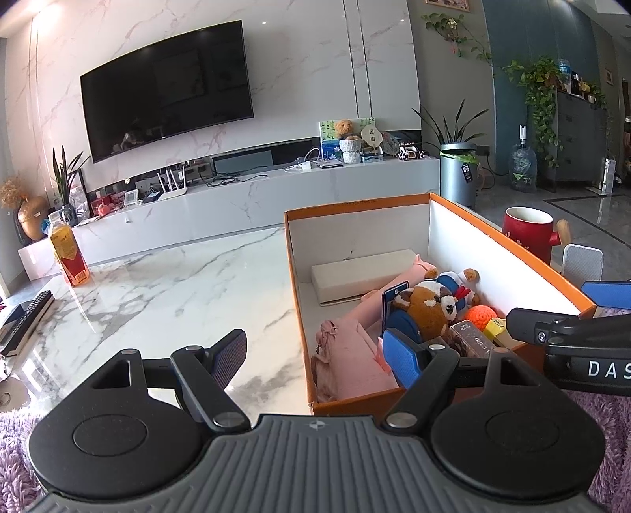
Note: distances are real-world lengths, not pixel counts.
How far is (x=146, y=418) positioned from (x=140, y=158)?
1863mm

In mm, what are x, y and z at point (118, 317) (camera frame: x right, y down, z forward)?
(-347, 95, 401)

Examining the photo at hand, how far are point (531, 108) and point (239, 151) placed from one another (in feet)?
7.28

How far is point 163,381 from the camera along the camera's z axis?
0.261 feet

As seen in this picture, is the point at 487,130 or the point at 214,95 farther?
the point at 487,130

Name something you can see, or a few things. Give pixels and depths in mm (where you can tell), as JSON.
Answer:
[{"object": "pink pouch", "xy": [355, 357]}, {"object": "red mug", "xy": [527, 233], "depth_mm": 324}, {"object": "orange box", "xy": [509, 241], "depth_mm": 241}, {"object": "white slab", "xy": [361, 274], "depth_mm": 382}, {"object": "brown plush toy", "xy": [428, 312], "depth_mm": 252}, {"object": "remote", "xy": [26, 320]}]

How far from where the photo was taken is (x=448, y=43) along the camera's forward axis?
144.5 cm

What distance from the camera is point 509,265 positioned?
0.24 meters

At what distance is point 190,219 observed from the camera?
1.51 meters

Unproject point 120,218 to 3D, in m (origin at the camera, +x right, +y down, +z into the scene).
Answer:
(-1.163, -0.251, 1.377)

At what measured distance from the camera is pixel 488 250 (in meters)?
0.28

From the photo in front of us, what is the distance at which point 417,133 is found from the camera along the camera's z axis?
1791 millimetres

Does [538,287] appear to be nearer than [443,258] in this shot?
Yes

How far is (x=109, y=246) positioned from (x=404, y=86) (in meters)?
2.14

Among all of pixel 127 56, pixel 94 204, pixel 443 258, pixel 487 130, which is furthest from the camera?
pixel 487 130

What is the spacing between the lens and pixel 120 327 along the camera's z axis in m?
0.38

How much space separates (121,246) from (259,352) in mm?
1610

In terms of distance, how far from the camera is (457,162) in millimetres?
1471
